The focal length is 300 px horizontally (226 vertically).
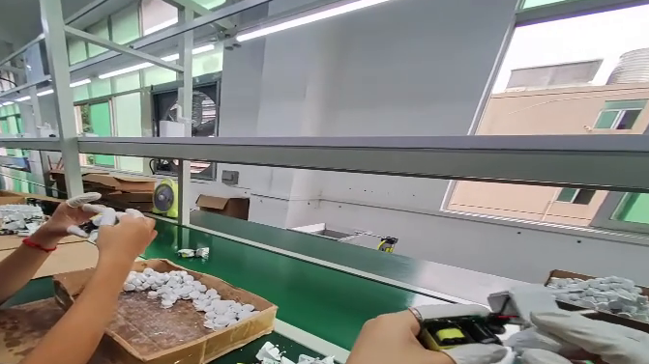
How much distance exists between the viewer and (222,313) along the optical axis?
0.49 meters

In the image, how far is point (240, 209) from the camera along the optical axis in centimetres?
283.6

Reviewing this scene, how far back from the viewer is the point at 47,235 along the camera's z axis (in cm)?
44.4

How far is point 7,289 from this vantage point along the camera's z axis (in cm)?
41.7

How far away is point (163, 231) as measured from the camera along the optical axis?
167.3 centimetres

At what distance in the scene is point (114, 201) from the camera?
5.845 feet

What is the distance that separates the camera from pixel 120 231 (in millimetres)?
393

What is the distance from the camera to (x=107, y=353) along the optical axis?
348 mm

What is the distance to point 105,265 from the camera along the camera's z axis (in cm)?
34.9
